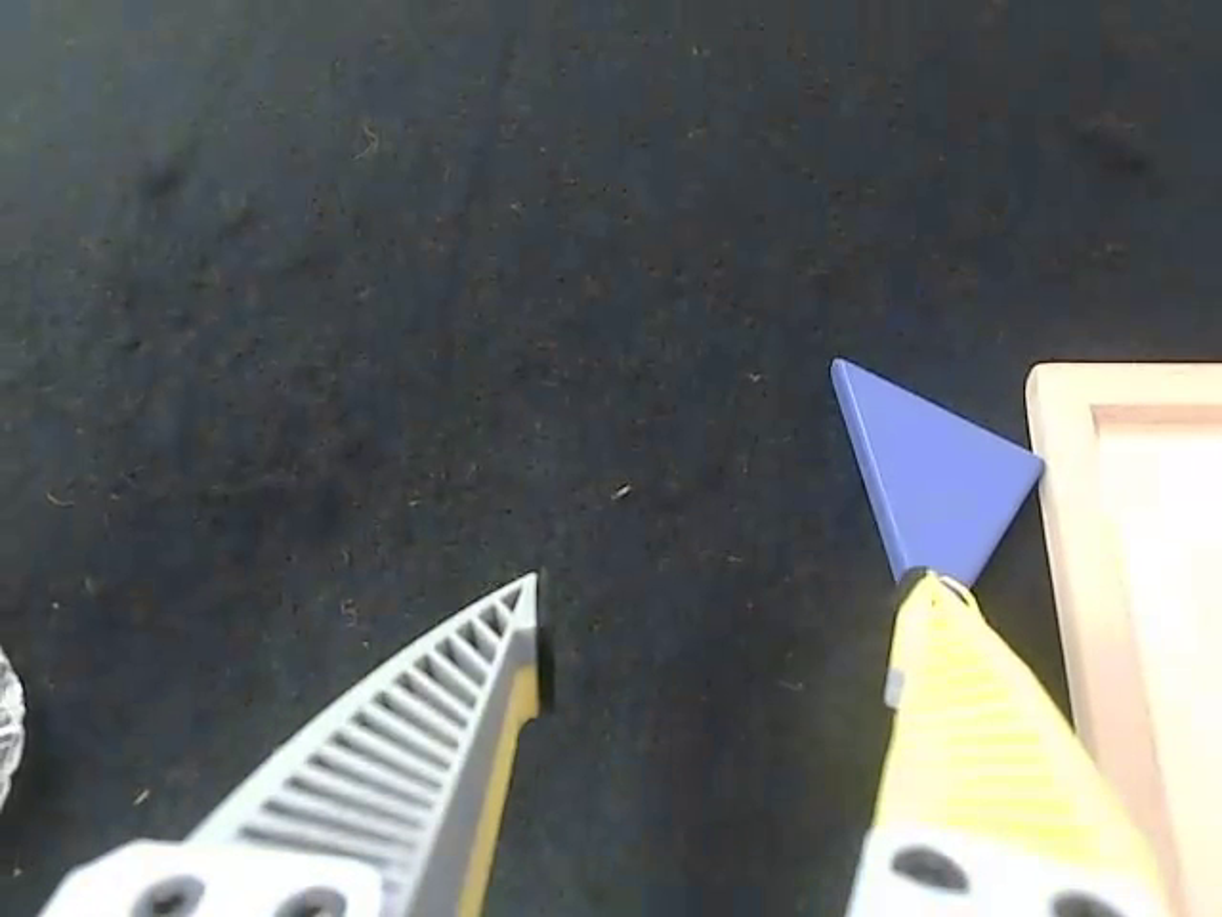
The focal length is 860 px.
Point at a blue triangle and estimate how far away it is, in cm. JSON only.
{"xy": [936, 480], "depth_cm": 17.2}
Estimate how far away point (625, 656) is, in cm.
17.2
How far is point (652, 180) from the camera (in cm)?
23.5
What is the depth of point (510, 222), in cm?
23.4
